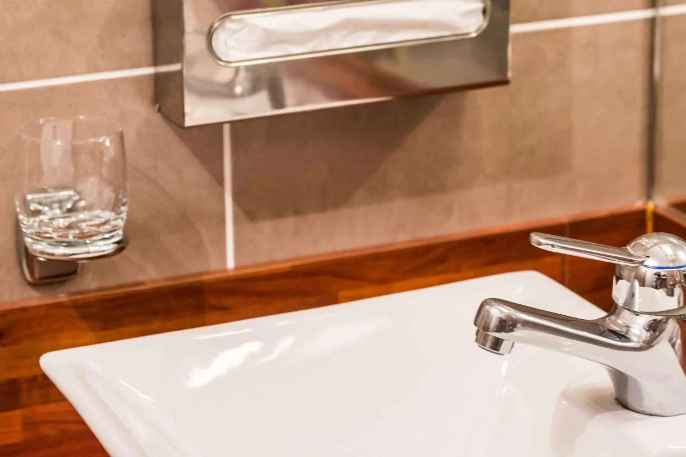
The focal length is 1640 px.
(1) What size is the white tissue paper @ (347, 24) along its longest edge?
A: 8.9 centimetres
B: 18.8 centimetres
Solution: B
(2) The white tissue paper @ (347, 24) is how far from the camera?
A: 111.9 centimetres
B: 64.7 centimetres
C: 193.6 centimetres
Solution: A
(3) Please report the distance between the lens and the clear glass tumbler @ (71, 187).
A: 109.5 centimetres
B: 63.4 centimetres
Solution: A
